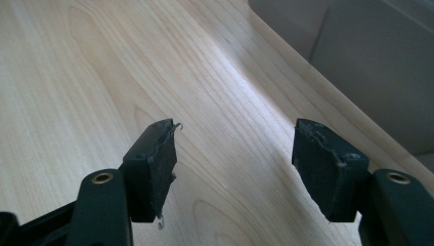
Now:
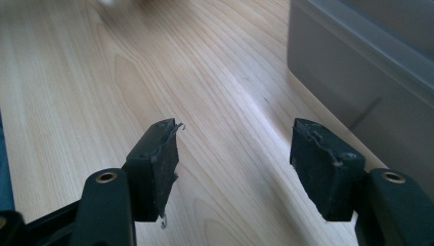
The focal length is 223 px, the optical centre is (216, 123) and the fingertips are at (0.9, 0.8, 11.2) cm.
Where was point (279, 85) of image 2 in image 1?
[241, 25]
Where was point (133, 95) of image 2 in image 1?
[90, 47]
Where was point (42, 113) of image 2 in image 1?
out of view
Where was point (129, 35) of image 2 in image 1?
out of view
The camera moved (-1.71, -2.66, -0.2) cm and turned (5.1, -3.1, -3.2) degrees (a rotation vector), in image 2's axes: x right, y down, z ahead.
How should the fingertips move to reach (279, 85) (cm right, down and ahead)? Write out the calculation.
In image 1: (241, 25)
Lens distortion: small
With the camera's turn undone = (241, 25) rotated by (-5.1, 3.1, 3.2) degrees = (257, 49)
Parallax in y = 49 - 85 = -36 px
Pixels from centre = 49 - 123 = -74 px
Depth = (focal length * move down - pixels from centre * move ahead) / parallax = (223 * (-2.66) - (-74) * (-0.2)) / (-36) = (-593.18 - 14.8) / (-36) = -607.98 / (-36) = 16.9 cm
Right of the camera = (x - centre x) * depth / focal length = (279 - 216) * 16.9 / 223 = 4.8 cm
Down from the camera = (y - centre y) * depth / focal length = (85 - 123) * 16.9 / 223 = -2.9 cm
From the fingertips = (right, down, depth) - fingertips = (4.8, -2.9, 16.9) - (0.9, 0.8, 11.2) = (3.9, -3.7, 5.7) cm
Is that point where the fingertips would close? no
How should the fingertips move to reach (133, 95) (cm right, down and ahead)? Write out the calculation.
In image 1: (90, 47)
Lens distortion: small
With the camera's turn undone = (90, 47) rotated by (-5.1, 3.1, 3.2) degrees = (112, 64)
Parallax in y = 64 - 95 = -31 px
Pixels from centre = 64 - 123 = -59 px
Depth = (focal length * move down - pixels from centre * move ahead) / parallax = (223 * (-2.66) - (-59) * (-0.2)) / (-31) = (-593.18 - 11.8) / (-31) = -604.98 / (-31) = 19.5 cm
Right of the camera = (x - centre x) * depth / focal length = (133 - 216) * 19.5 / 223 = -7.3 cm
Down from the camera = (y - centre y) * depth / focal length = (95 - 123) * 19.5 / 223 = -2.4 cm
From the fingertips = (right, down, depth) - fingertips = (-7.3, -2.4, 19.5) - (0.9, 0.8, 11.2) = (-8.2, -3.2, 8.3) cm
Is that point where the fingertips would close? no
